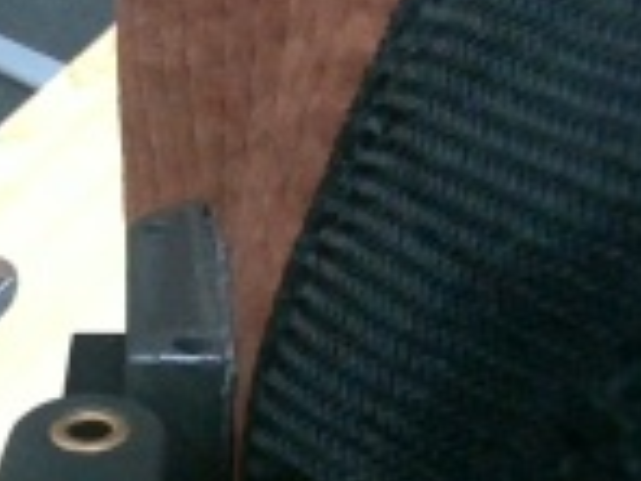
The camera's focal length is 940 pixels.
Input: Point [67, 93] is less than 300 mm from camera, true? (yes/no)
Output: No
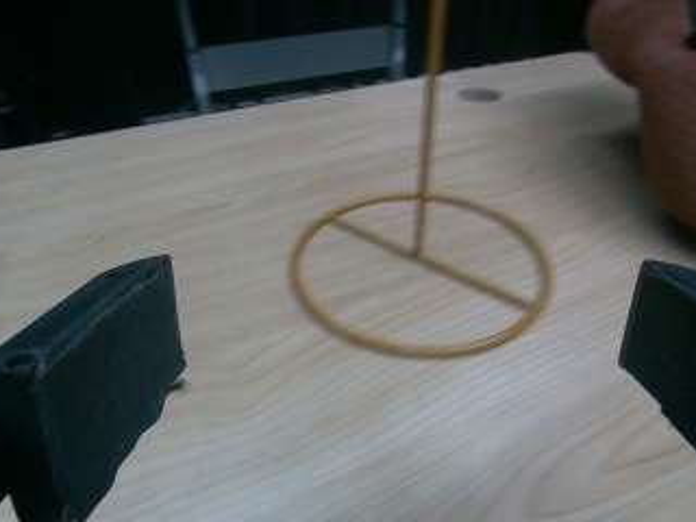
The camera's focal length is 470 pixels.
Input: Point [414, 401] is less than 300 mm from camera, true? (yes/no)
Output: Yes
